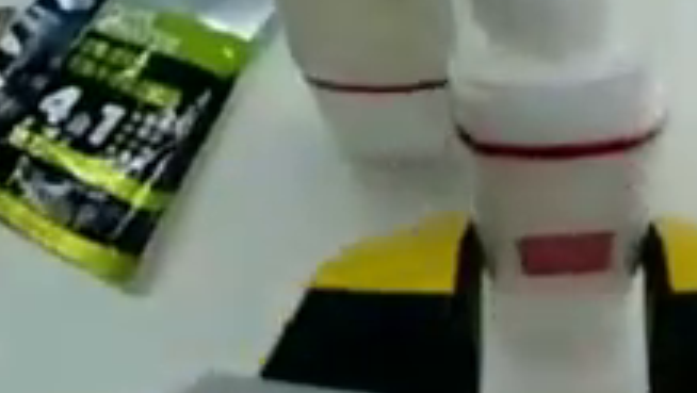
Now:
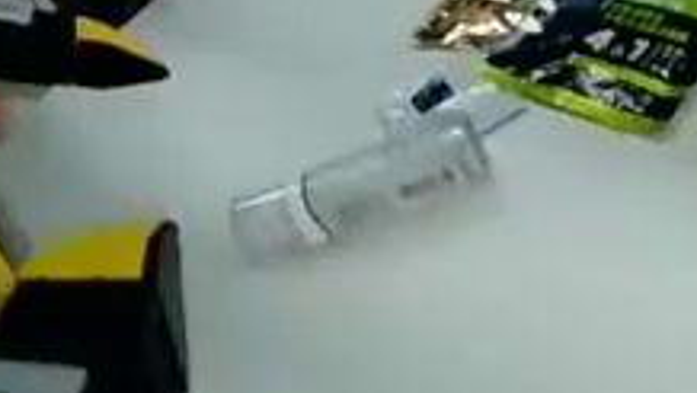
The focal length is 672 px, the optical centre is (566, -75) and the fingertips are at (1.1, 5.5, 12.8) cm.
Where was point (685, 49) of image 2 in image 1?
[173, 121]
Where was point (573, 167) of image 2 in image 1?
[23, 327]
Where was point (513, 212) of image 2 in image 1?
out of view
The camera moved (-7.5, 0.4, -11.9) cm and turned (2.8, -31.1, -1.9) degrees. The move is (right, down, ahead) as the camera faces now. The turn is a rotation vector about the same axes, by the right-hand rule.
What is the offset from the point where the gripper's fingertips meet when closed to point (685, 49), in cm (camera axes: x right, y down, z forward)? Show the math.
Same point in image 1: (173, 121)
Lens distortion: too large to triangulate
Estimated depth ≈ 32.3 cm
Right of the camera ≈ 5.9 cm
Down from the camera ≈ 6.1 cm
Offset = (right, down, depth) − fingertips = (5.9, 6.1, 32.3) − (1.1, 5.5, 12.8) = (4.8, 0.6, 19.5) cm
If I closed now, would that point be between the fingertips? no
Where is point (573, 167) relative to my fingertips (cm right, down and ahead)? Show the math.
Same point in image 1: (23, 327)
Lens distortion: too large to triangulate
Estimated depth ≈ 28.0 cm
Right of the camera ≈ 0.3 cm
Down from the camera ≈ 10.6 cm
Offset = (right, down, depth) − fingertips = (0.3, 10.6, 28.0) − (1.1, 5.5, 12.8) = (-0.8, 5.1, 15.2) cm
If I closed now, would that point be between the fingertips? no
